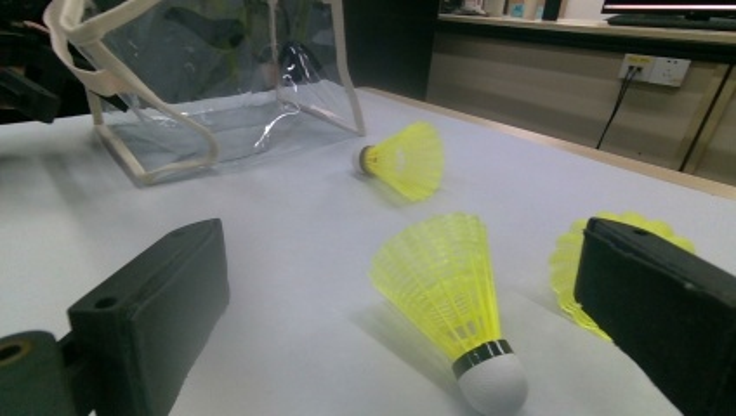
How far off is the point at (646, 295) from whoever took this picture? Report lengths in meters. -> That's 0.073 m.
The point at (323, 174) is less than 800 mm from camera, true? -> Yes.
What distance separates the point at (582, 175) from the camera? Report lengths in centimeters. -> Somewhere near 36.7 cm.
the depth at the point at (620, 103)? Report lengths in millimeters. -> Approximately 1255 mm.
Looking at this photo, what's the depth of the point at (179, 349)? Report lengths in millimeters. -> Depth: 70 mm.
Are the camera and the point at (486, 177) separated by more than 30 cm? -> Yes.
